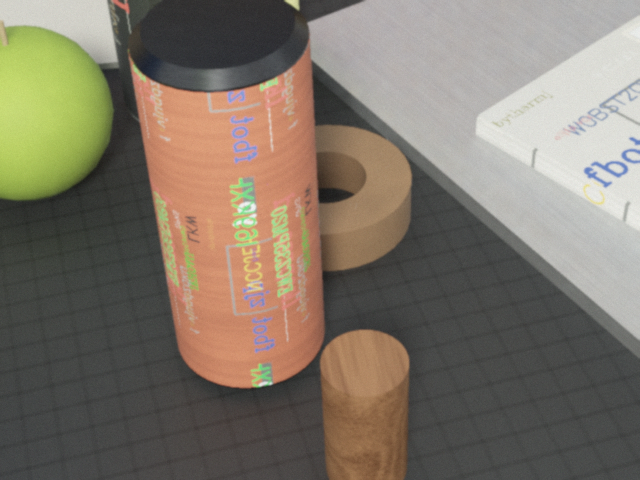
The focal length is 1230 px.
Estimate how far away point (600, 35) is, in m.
0.567
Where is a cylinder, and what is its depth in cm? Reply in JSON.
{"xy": [365, 406], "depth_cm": 36.1}
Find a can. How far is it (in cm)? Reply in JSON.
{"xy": [234, 183], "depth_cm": 36.0}
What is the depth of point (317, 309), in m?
0.420
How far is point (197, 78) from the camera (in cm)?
33.8
